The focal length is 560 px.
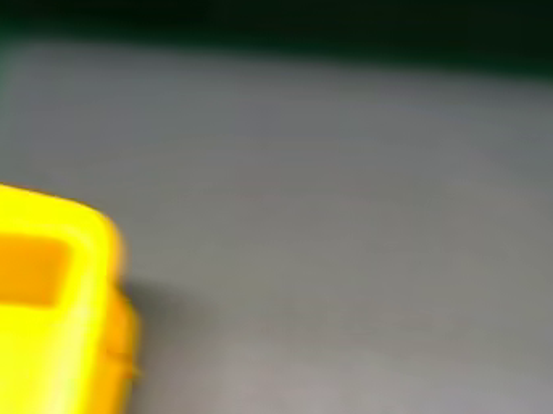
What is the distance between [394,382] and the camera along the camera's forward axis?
0.613ft

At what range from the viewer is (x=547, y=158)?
219mm

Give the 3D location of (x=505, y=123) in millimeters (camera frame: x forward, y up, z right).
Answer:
(229, 35, 95)

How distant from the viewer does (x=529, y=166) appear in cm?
21.9

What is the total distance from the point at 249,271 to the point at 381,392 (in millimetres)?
65

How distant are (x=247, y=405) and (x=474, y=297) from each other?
90mm

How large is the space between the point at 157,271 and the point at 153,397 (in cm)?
4.6

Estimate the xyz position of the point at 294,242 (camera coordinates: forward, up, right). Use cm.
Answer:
(21.3, -1.3, 0.7)

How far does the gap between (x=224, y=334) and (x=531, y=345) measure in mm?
109

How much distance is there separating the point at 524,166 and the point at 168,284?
147 millimetres

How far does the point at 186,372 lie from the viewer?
7.64 inches

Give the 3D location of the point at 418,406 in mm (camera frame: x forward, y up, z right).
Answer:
(183, -68, 48)

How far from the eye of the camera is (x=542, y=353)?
0.609 feet

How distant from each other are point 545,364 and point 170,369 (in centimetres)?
13.1

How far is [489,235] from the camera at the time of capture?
207mm

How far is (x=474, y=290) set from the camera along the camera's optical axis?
0.198m

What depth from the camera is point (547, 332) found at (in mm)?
188

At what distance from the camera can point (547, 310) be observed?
0.629 ft
